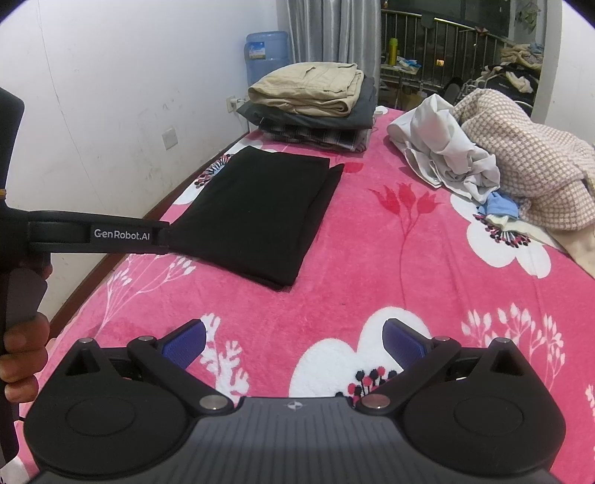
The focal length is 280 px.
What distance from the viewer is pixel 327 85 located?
0.492 meters

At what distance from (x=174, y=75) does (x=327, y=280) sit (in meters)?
1.230

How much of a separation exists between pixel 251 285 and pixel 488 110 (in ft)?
1.763

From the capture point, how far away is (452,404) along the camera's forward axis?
2.02 inches

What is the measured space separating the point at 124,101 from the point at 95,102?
0.140 metres

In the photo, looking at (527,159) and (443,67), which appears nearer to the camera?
(527,159)

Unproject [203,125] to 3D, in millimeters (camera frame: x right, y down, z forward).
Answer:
(-492, -691, 1296)

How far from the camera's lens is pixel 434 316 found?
29.3 centimetres

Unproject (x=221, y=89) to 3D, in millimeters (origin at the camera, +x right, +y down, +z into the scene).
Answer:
(-419, -924, 1303)

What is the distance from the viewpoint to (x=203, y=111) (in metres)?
1.253

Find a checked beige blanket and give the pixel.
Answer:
(528, 164)

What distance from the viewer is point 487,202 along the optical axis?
0.414 metres

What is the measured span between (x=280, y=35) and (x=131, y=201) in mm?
1220

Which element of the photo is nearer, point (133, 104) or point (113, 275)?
point (113, 275)

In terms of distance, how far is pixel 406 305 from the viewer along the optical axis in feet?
1.007

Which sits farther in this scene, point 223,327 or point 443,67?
point 443,67

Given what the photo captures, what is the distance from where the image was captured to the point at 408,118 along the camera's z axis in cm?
53.8

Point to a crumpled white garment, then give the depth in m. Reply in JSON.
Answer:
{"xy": [446, 149], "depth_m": 0.436}

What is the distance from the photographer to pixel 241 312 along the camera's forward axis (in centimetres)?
30.9
